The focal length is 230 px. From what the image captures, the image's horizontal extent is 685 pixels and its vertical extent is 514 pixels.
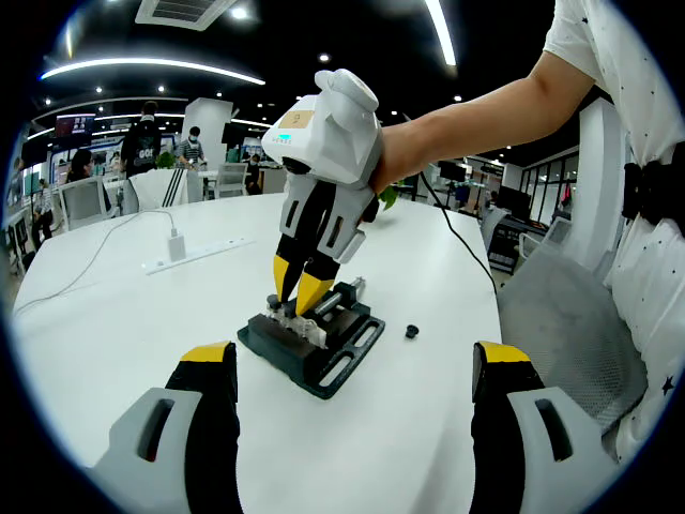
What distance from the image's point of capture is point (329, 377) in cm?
21.2

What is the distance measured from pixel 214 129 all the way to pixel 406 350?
6065 millimetres

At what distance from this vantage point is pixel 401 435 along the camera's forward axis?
0.496 feet

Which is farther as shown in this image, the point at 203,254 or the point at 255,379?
the point at 203,254

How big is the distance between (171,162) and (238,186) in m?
1.08

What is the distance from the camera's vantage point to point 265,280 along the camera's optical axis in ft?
1.25

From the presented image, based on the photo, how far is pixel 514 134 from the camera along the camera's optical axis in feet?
0.54

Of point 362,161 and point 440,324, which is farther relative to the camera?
point 440,324

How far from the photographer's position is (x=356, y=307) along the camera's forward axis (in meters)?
0.30

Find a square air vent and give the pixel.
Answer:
(180, 12)

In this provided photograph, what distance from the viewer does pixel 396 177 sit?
0.18 meters

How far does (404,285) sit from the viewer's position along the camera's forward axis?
0.44 meters

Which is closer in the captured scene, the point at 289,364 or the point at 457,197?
the point at 289,364

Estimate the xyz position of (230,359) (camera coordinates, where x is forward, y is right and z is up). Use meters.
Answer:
(0.090, -0.059, -0.053)

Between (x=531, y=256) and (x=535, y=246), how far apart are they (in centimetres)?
201.2

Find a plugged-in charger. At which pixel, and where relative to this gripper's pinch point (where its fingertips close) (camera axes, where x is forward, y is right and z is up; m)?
(177, 246), offset (0.242, -0.352, 0.066)

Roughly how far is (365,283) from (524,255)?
231.5cm

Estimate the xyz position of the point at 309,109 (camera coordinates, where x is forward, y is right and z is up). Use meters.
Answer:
(0.116, -0.025, 0.085)

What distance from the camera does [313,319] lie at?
0.24 m
